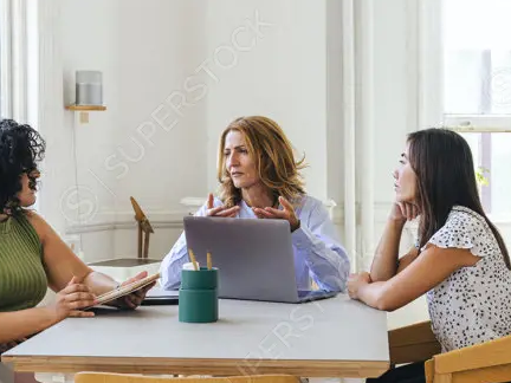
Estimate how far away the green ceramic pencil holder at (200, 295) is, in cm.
243.0
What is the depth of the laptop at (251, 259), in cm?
269.5
